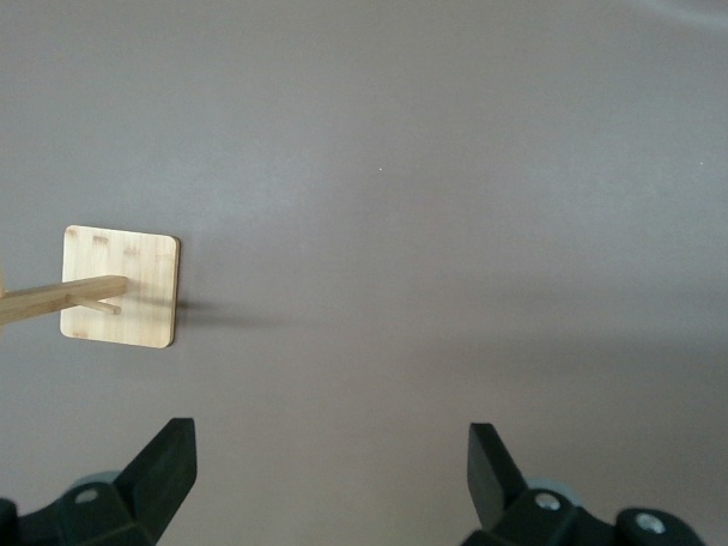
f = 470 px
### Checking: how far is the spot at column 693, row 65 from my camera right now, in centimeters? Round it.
The depth is 61cm.

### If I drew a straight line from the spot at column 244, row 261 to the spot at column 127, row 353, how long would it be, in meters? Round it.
Straight line: 0.22m.

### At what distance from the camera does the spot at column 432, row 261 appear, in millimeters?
642mm.

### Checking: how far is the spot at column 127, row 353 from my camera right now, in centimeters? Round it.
66cm or so.

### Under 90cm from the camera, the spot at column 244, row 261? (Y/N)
Y

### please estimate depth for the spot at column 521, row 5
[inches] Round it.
The spot at column 521, row 5 sits about 24in away.

